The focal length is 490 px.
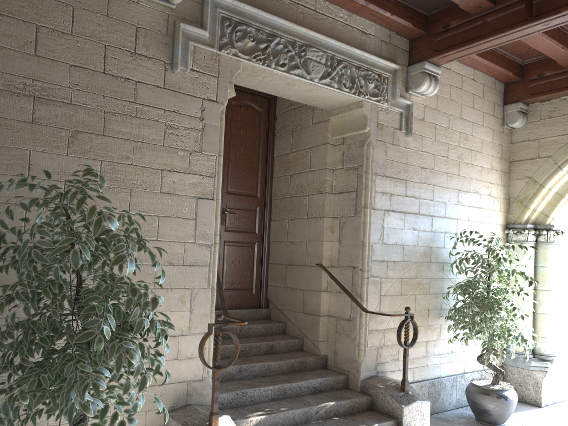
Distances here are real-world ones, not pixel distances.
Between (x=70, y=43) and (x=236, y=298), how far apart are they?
259 centimetres

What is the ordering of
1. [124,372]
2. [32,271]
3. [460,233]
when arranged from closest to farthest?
[124,372] → [32,271] → [460,233]

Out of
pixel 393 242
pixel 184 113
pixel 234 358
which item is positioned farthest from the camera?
pixel 393 242

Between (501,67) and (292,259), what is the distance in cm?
268

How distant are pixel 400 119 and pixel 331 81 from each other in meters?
0.80

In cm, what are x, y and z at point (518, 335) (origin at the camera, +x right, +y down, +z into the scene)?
(184, 78, 385)

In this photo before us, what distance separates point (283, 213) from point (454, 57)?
1913mm

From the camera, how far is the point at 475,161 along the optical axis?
4671mm

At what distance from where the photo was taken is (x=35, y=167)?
2.42 metres

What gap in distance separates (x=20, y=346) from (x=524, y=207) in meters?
4.63

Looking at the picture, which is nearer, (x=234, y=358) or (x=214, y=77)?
(x=234, y=358)

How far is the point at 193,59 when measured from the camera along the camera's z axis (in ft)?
9.61

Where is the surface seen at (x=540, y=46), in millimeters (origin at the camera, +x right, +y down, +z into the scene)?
(2141, -1577, 4100)

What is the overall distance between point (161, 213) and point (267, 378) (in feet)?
5.03

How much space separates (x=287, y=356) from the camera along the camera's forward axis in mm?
3938

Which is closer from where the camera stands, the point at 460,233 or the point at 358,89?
the point at 358,89

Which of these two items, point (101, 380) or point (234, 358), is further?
point (234, 358)

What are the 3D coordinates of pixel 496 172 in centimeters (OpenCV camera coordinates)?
(211, -63, 489)

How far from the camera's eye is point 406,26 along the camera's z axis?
3861mm

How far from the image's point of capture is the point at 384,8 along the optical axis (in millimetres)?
3657

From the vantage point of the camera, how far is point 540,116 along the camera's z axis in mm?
4811

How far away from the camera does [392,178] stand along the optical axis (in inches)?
157

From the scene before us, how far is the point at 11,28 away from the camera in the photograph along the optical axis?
2360 mm
